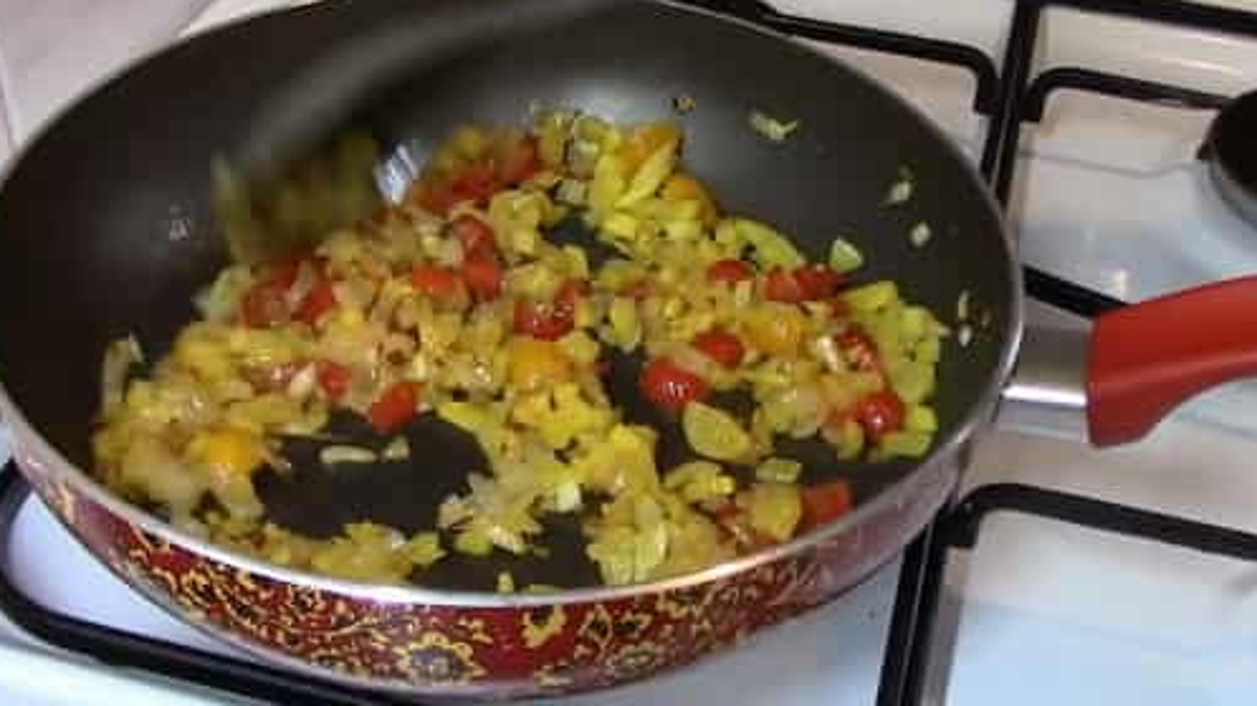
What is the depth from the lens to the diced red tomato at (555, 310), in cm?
66.9
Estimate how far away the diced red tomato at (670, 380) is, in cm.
65.2
